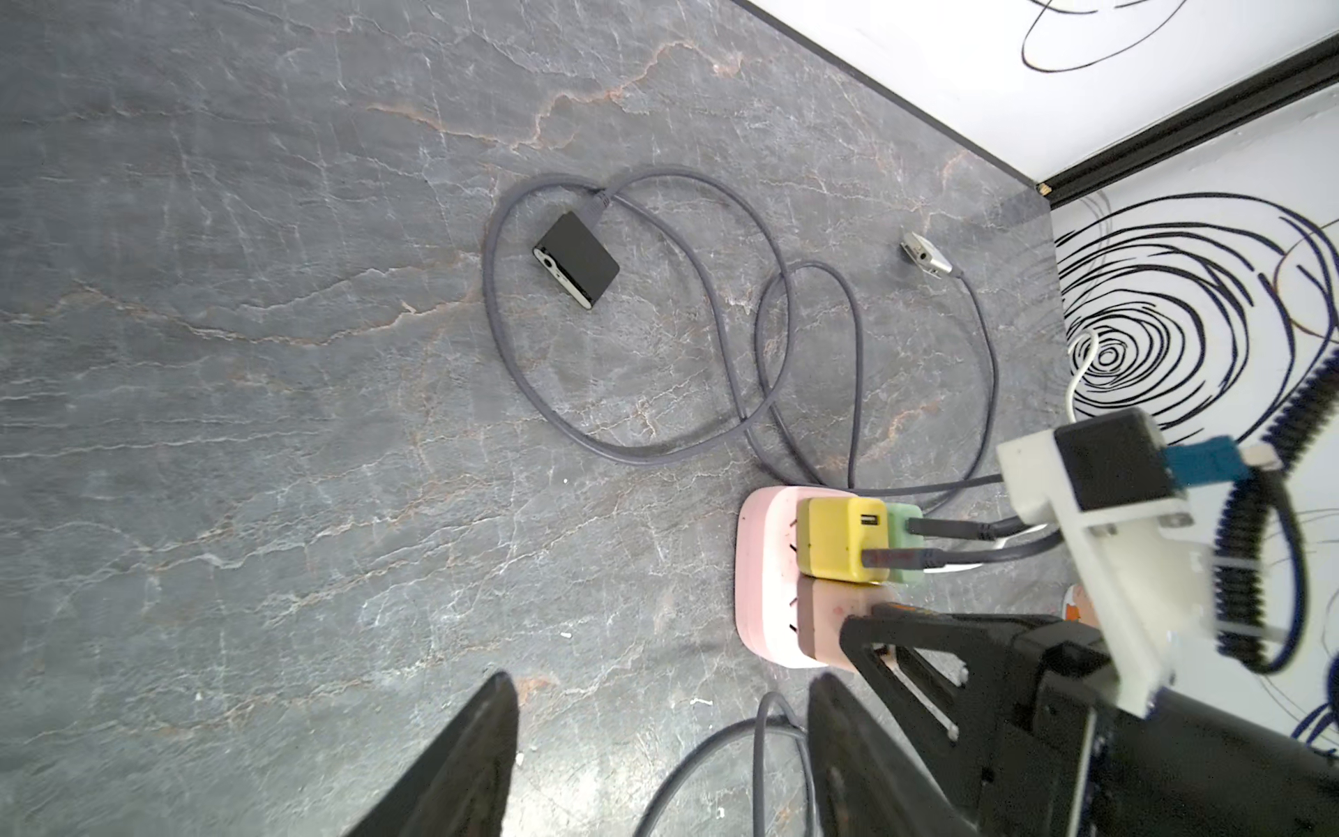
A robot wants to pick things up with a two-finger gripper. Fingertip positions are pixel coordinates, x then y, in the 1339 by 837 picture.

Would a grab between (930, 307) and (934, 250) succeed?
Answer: Yes

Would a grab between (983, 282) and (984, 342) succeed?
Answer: No

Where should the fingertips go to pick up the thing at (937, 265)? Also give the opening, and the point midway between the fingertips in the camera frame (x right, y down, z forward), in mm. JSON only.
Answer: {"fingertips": [[906, 289], [915, 224]], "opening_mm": 66, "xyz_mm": [218, -139, 414]}

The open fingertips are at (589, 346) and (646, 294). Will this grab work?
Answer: No

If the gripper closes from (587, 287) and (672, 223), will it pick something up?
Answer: No

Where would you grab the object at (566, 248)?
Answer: [[547, 297], [600, 234]]

